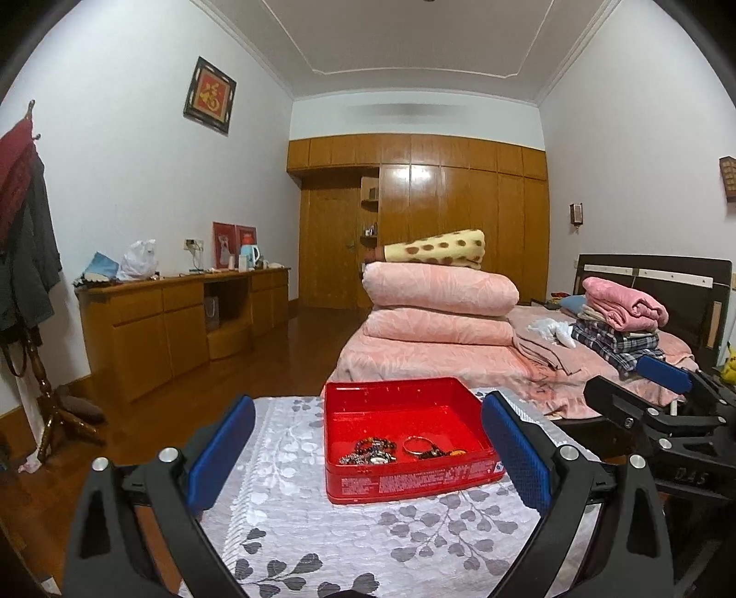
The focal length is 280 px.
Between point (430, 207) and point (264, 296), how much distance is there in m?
2.222

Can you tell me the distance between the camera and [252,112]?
240.9 cm

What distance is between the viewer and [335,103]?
126.03 inches

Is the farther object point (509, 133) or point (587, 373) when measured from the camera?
point (509, 133)

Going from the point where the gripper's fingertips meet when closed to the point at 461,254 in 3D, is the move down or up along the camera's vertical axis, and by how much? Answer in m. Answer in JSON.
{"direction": "up", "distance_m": 0.282}

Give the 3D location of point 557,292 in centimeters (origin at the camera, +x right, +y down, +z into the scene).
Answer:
(230.8, -25.9, 289.2)

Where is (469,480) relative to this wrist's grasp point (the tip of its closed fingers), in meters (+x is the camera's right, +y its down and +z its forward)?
(0.131, 0.180, 0.172)

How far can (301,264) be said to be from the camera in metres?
4.184

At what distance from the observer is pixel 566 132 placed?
2.225m

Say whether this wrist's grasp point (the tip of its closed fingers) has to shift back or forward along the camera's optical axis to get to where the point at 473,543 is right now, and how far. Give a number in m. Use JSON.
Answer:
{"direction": "forward", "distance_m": 0.085}

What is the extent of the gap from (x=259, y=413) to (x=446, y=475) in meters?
0.348

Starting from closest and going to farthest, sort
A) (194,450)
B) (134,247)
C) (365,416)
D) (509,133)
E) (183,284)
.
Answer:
1. (194,450)
2. (365,416)
3. (134,247)
4. (183,284)
5. (509,133)

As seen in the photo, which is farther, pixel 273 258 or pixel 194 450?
pixel 273 258

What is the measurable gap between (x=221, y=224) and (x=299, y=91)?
8.126 feet

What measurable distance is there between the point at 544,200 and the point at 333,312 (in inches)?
128.46

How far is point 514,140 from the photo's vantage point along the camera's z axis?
2.934 metres

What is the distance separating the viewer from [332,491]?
28.0 cm

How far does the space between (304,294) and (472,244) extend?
134.87 inches

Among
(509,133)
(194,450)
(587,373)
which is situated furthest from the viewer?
(509,133)

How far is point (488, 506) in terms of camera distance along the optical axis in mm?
269

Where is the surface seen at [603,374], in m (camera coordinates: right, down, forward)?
(0.924, 0.238, 0.806)

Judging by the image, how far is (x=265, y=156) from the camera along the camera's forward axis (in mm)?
2892

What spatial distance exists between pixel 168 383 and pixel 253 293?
1.101m

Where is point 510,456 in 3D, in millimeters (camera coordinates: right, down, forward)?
(50, 51, 82)

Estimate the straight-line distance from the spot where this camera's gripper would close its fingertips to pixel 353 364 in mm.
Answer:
841

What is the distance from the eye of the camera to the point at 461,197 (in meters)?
3.191

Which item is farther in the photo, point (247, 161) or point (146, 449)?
point (247, 161)
